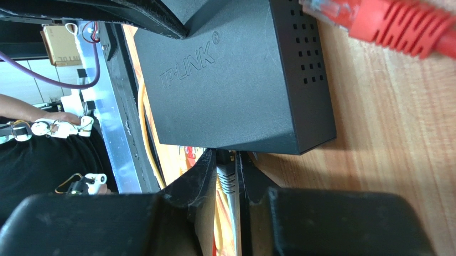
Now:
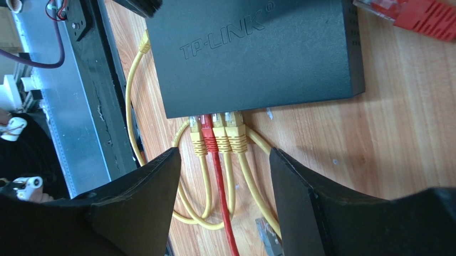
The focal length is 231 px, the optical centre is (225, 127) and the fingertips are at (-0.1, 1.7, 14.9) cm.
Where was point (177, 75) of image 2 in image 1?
[161, 103]
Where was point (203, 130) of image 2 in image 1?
[189, 159]
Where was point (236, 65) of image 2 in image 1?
[198, 100]
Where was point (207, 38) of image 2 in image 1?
[176, 68]
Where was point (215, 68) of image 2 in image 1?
[183, 101]
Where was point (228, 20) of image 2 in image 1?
[187, 50]
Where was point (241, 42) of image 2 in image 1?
[198, 75]
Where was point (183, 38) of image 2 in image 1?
[160, 66]
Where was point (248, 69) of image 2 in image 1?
[208, 107]
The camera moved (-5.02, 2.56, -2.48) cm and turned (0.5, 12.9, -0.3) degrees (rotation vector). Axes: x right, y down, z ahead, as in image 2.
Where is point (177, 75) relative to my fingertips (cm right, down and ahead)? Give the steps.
Match in image 1: (161, 103)
Lens distortion: small
Corrected for the turn = (161, 103) rotated by (-0.5, -12.9, 0.3) degrees = (100, 102)
Disparity in x = 100 - 177 = -77 px
Pixels from centre = 100 - 225 = -125 px
Depth = (focal length × move right - pixels from centre × move ahead) / disparity = (231 × (-5.02) - (-125) × (-2.48)) / (-77) = (-1159.62 - 310) / (-77) = -1469.62 / (-77) = 19.1 cm
Right of the camera = (x - centre x) × depth / focal length = (177 - 225) × 19.1 / 231 = -4.0 cm
Down from the camera = (y - centre y) × depth / focal length = (75 - 127) × 19.1 / 231 = -4.3 cm
From the fingertips = (right, down, depth) - fingertips = (-4.0, -4.3, 19.1) - (-0.1, 1.7, 14.9) = (-3.9, -6.0, 4.2) cm
Would closing now pinch that exact spot? no
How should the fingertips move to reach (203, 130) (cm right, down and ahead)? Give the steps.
Match in image 1: (189, 159)
Lens distortion: small
Corrected for the turn = (189, 159) rotated by (-0.5, -12.9, 0.3) degrees = (133, 163)
Disparity in x = 133 - 203 = -70 px
Pixels from centre = 133 - 225 = -92 px
Depth = (focal length × move right - pixels from centre × move ahead) / disparity = (231 × (-5.02) - (-92) × (-2.48)) / (-70) = (-1159.62 - 228.16) / (-70) = -1387.78 / (-70) = 19.8 cm
Right of the camera = (x - centre x) × depth / focal length = (203 - 225) × 19.8 / 231 = -1.9 cm
Down from the camera = (y - centre y) × depth / focal length = (130 - 127) × 19.8 / 231 = 0.3 cm
From the fingertips = (right, down, depth) - fingertips = (-1.9, 0.3, 19.8) - (-0.1, 1.7, 14.9) = (-1.8, -1.4, 4.9) cm
Would closing now pinch that exact spot? no
